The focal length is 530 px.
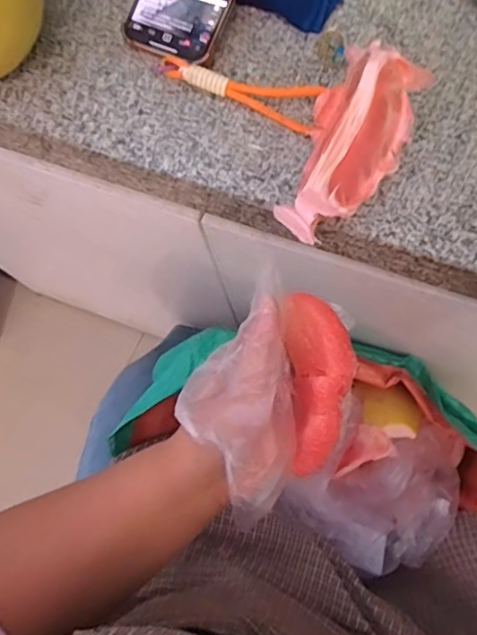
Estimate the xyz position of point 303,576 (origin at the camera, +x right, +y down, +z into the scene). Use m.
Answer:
(0.063, 0.235, 0.524)

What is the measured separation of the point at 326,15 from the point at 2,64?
9.58 inches

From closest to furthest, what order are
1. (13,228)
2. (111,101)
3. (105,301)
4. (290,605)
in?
(111,101) < (290,605) < (13,228) < (105,301)

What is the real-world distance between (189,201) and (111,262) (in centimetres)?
87.0

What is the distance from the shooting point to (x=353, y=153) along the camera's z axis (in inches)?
12.64

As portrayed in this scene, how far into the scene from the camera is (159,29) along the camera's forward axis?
0.39 m

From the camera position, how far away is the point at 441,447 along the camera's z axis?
61.4cm

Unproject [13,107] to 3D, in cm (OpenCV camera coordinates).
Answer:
(-16.7, -15.9, 39.9)

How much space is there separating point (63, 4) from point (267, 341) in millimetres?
332

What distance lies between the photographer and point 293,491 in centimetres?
57.4

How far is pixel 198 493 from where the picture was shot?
32.2cm

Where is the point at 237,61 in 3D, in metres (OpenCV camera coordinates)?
(-0.001, -0.201, 0.395)

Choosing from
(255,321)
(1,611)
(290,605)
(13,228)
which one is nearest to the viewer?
(255,321)

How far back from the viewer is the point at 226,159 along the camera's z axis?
37.4 cm

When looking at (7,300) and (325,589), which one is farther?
(7,300)

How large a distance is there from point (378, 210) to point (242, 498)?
19.9 cm

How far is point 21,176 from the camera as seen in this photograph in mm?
1006

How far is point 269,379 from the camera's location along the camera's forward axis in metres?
0.30

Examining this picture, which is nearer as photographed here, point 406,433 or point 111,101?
point 111,101

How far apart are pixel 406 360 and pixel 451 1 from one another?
364mm

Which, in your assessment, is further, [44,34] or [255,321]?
[44,34]

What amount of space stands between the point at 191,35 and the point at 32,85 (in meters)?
0.13

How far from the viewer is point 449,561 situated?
0.56 meters
